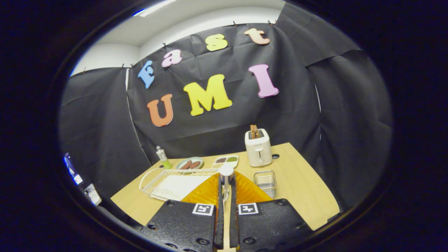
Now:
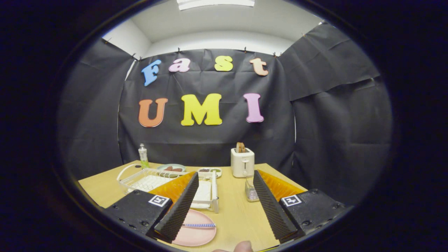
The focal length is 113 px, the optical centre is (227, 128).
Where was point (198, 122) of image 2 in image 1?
[208, 109]
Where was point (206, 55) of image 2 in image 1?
[194, 40]
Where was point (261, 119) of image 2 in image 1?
[275, 91]
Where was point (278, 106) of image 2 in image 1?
[292, 74]
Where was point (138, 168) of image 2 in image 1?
[161, 168]
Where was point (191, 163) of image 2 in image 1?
[211, 152]
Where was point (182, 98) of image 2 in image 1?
[185, 88]
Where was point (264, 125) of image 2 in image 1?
[281, 96]
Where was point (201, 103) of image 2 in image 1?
[204, 89]
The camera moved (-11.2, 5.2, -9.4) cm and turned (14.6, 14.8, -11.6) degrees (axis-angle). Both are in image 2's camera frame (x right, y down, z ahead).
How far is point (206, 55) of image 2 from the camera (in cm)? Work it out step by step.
Same point in image 1: (194, 40)
Lens distortion: too large to triangulate
Depth by eye ~ 95.5 cm
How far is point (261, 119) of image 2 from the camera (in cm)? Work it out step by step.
Same point in image 1: (275, 91)
Lens distortion: too large to triangulate
Depth by eye ~ 97.2 cm
